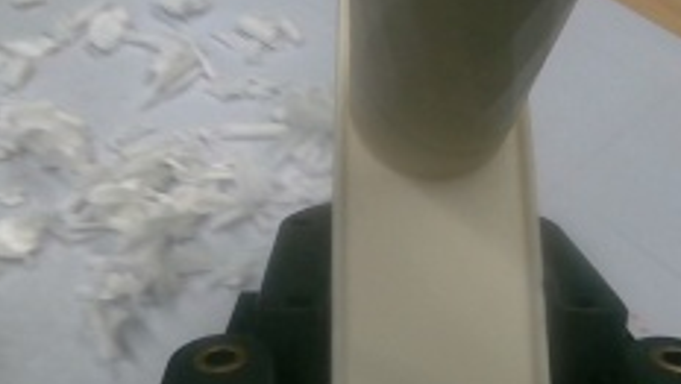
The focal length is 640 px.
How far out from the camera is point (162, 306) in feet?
0.761

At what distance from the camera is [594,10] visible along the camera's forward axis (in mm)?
376

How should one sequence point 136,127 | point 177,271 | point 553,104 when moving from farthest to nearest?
1. point 553,104
2. point 136,127
3. point 177,271

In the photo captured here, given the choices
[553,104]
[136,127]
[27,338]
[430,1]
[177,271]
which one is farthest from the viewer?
[553,104]

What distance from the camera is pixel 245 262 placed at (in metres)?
0.246

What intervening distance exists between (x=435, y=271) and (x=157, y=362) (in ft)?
0.531

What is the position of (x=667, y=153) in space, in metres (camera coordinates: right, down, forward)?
(0.157, -0.018, 0.301)

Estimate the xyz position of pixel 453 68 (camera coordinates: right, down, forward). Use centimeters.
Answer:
(1.3, -1.4, 7.6)

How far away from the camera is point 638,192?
0.284 meters

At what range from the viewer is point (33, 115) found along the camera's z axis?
29.0 cm

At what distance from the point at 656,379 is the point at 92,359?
195 millimetres

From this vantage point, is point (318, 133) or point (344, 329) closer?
point (344, 329)

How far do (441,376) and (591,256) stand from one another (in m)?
0.205

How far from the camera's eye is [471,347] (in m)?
0.077

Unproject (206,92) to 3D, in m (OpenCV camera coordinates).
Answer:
(-0.063, -0.047, 0.309)

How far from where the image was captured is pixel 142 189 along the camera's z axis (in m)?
0.266

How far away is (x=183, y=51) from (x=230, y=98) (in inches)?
1.65

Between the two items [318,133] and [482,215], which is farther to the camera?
[318,133]

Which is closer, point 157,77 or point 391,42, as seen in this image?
point 391,42

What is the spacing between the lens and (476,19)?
69 millimetres

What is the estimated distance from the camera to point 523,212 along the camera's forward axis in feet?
0.285

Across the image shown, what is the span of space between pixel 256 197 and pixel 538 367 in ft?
0.662

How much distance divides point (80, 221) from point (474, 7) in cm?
22.1
